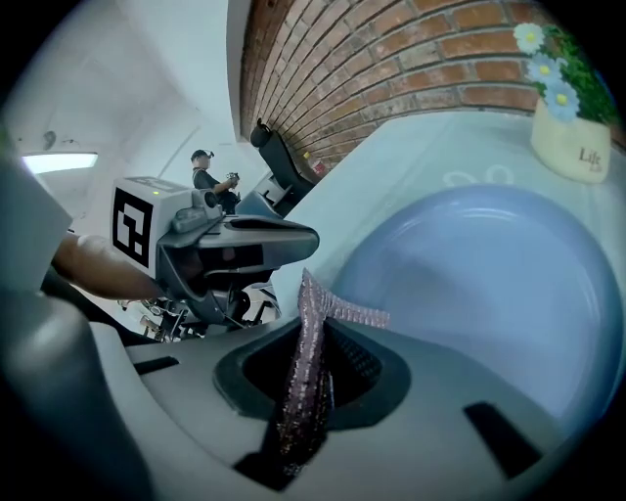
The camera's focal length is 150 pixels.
Please compare the spot at pixel x=380, y=149 and the spot at pixel x=214, y=234 and say which is nearer to the camera.
=> the spot at pixel x=214, y=234
what is distance of the spot at pixel x=300, y=151 to the camera
=> 43.4 inches
So how far away from us is the spot at pixel x=333, y=119 in this picture?
=> 22.6 inches
